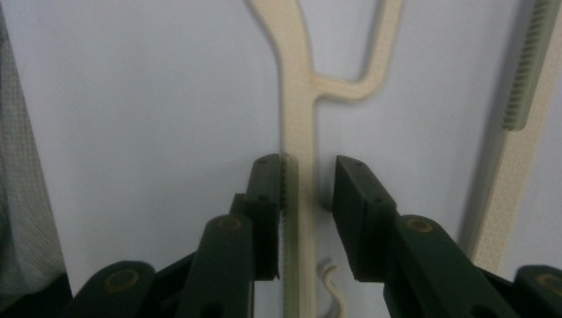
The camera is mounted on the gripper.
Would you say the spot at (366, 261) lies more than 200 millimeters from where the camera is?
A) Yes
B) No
B)
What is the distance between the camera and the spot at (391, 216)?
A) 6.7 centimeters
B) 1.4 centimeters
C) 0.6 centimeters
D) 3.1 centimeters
A)
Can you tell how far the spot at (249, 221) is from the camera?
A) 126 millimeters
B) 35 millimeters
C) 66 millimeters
C)
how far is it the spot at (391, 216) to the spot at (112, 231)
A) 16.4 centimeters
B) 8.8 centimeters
B)
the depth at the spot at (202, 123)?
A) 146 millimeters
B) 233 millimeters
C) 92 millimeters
C)
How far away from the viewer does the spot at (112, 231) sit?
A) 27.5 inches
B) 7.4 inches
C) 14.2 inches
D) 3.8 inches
D)
